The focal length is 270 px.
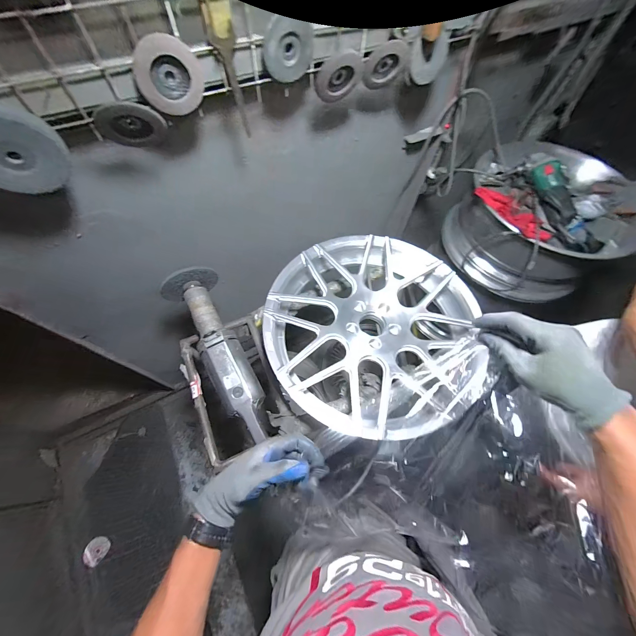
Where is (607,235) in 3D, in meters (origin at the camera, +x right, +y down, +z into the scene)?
(0.773, -0.220, 0.725)

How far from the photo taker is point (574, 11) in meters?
0.67

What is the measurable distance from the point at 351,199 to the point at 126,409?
1271mm

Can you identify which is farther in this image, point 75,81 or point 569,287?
point 569,287

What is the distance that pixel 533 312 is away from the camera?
1.04 m

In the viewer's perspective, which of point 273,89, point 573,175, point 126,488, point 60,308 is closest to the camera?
point 273,89

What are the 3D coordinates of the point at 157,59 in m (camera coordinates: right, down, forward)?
(-0.219, -0.353, 0.370)

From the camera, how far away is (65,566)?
0.98 meters

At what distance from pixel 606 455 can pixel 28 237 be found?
3.050 ft

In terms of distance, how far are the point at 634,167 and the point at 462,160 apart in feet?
3.33

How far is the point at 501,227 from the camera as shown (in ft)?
2.39

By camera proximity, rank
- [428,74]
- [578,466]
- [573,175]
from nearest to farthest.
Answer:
[578,466] < [428,74] < [573,175]

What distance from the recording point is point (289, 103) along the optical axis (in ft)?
1.80

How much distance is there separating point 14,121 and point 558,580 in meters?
0.85

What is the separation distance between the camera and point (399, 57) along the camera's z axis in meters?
0.52

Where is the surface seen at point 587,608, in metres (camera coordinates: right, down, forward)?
(0.272, 0.292, 0.273)

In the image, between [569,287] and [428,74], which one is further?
[569,287]

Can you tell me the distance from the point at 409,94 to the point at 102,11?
23.57 inches

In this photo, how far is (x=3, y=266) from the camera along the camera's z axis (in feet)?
1.74

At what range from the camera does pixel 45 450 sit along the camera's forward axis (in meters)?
1.05

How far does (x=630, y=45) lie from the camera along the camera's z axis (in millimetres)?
1221

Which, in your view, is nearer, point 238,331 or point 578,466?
point 578,466

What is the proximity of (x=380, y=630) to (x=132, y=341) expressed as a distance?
962 millimetres
